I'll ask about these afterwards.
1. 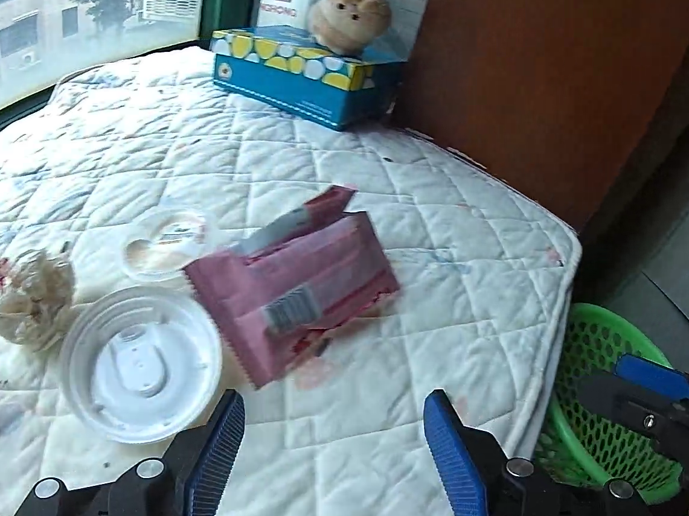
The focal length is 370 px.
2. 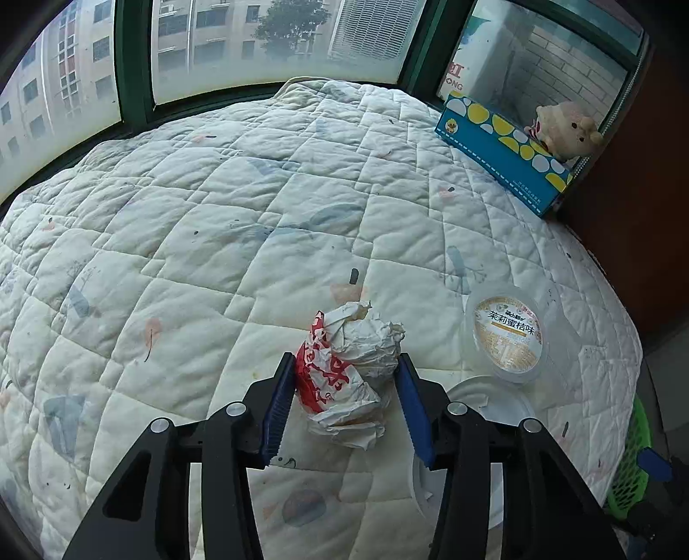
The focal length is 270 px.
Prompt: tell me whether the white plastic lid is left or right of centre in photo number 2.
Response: right

